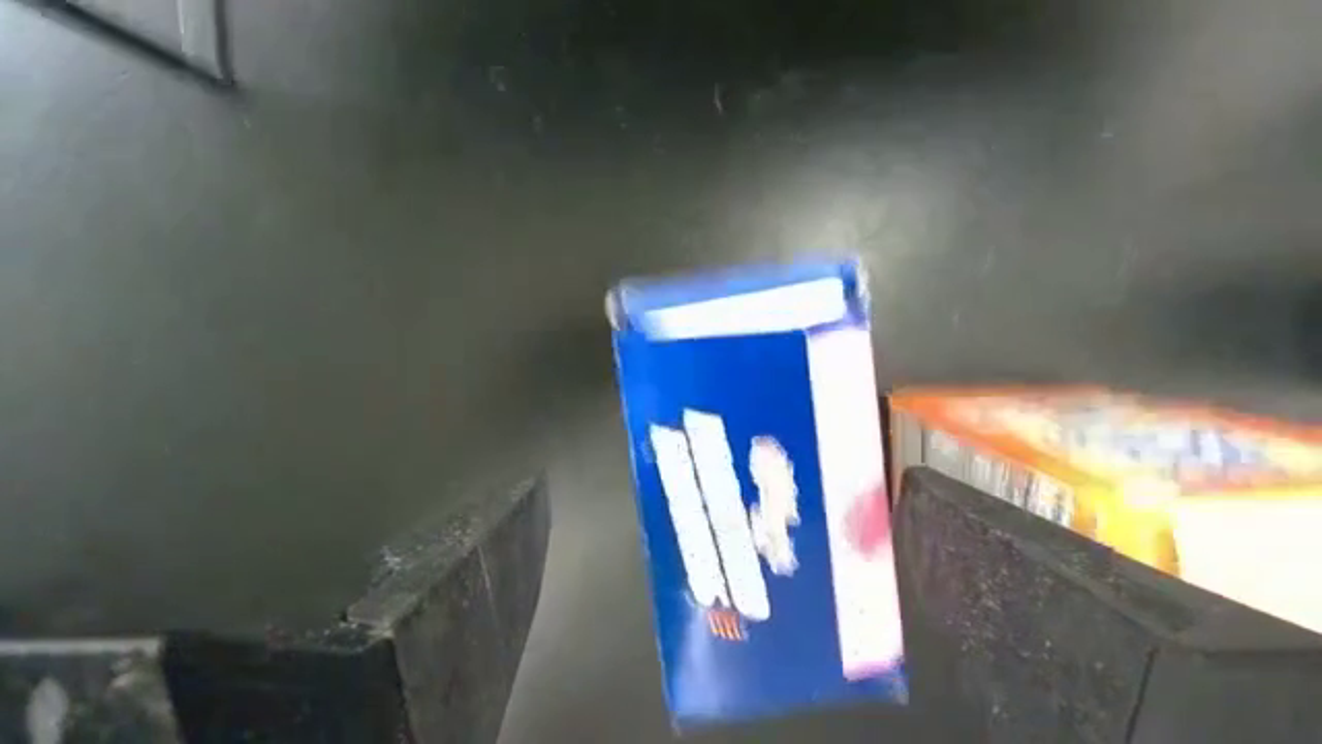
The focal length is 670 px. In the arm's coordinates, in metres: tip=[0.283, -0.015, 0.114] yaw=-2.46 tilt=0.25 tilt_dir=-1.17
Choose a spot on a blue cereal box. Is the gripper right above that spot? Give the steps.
Blue cereal box: at (763, 486)
Where the gripper would land: (728, 494)
Offset right in the picture ≈ 0.003 m
Offset up in the picture ≈ 0.005 m
Picture right, in the arm's axes = (cos(yaw), sin(yaw)) = (cos(-2.46), sin(-2.46)) = (-0.777, -0.630)
Picture up, in the arm's axes = (-sin(yaw), cos(yaw)) = (0.630, -0.777)
Move = offset right × picture right + offset up × picture up = 0.003 × (-0.777, -0.630) + 0.005 × (0.630, -0.777) = (0.001, -0.006) m
Goal = tip + move = (0.283, -0.015) + (0.001, -0.006) = (0.284, -0.021) m
Distance to move = √(0.001² + (-0.006)²) = 0.006 m
Lined up (within 0.02 m)? 0.006 < 0.02, so yes
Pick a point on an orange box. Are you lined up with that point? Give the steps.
Orange box: at (1118, 466)
Where the gripper would land: (728, 494)
Offset right in the picture ≈ 0.089 m
Offset up in the picture ≈ -0.003 m
Picture right, in the arm's axes = (cos(yaw), sin(yaw)) = (cos(-2.46), sin(-2.46)) = (-0.777, -0.630)
Picture up, in the arm's axes = (-sin(yaw), cos(yaw)) = (0.630, -0.777)
Move = offset right × picture right + offset up × picture up = 0.089 × (-0.777, -0.630) + (-0.003) × (0.630, -0.777) = (-0.071, -0.054) m
Goal = tip + move = (0.283, -0.015) + (-0.071, -0.054) = (0.212, -0.069) m
Distance to move = √((-0.071)² + (-0.054)²) = 0.089 m
Lined up (within 0.02 m)? 0.089 ≥ 0.02, so no
